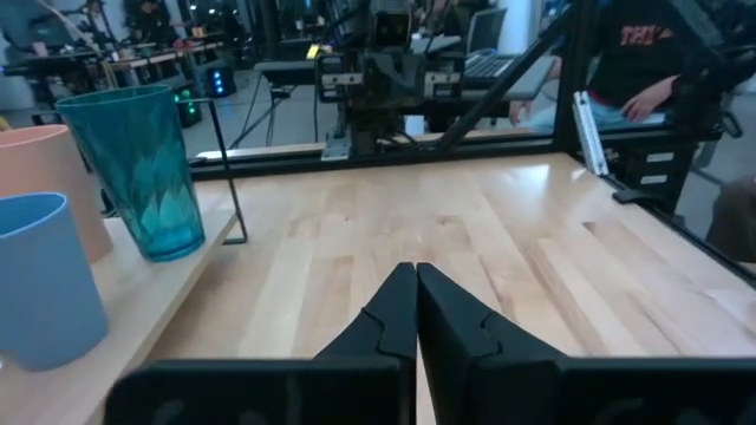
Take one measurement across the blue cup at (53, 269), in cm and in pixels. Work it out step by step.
Actual size ≈ 12.2 cm
Edges: (53, 193), (53, 367)
Apparent size = 367 - 193 = 174 px
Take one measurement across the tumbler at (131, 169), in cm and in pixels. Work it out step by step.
Actual size ≈ 16.5 cm
Edges: (112, 90), (153, 261)
Apparent size = √((153 - 112)² + (261 - 90)²) = 176 px
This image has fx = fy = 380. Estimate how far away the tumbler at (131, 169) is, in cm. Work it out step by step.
Distance = focal length × actual size / apparent size = 380 × 16.5 / 176 = 35.6 cm
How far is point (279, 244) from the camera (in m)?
0.481
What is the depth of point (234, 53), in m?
4.531
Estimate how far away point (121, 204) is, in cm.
34.7
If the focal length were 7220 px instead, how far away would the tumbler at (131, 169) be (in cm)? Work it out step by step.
Distance = focal length × actual size / apparent size = 7220 × 16.5 / 176 = 676.9 cm
